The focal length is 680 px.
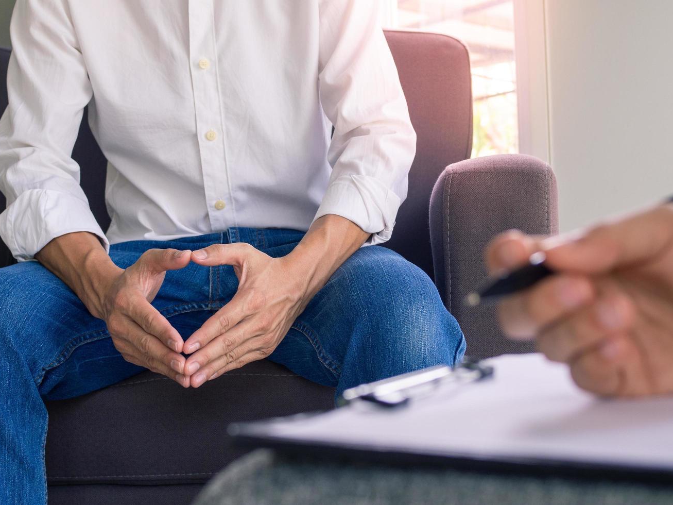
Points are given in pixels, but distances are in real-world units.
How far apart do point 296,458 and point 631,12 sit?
2165mm

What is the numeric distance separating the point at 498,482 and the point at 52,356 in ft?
2.47

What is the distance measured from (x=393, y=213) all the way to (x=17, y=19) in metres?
0.71

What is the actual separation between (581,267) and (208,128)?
89 centimetres

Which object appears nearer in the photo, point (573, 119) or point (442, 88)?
point (442, 88)

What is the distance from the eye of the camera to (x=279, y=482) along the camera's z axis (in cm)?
22

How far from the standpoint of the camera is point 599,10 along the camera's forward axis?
214cm

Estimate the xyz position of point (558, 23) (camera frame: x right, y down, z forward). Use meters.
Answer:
(0.73, -0.75, 2.26)

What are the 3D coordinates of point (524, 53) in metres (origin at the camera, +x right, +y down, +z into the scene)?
(0.65, -0.69, 2.37)

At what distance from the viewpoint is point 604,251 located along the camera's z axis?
260 mm

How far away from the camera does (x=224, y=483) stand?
0.23 m

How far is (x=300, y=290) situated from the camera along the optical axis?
86 centimetres

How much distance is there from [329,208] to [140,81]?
41cm

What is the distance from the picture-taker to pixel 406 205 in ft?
4.67

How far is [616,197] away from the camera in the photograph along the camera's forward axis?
6.97 ft

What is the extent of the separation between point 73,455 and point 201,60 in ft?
2.03

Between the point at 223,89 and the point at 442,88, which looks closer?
the point at 223,89

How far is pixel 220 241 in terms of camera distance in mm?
1038

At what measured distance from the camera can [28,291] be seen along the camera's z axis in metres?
0.86

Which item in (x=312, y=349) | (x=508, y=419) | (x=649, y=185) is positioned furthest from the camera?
(x=649, y=185)

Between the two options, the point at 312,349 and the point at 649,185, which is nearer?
the point at 312,349

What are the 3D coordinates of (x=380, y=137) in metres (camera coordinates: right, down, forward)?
(0.06, -0.17, 0.99)

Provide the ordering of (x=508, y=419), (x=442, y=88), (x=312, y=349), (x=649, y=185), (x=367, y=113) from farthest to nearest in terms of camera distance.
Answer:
(x=649, y=185)
(x=442, y=88)
(x=367, y=113)
(x=312, y=349)
(x=508, y=419)
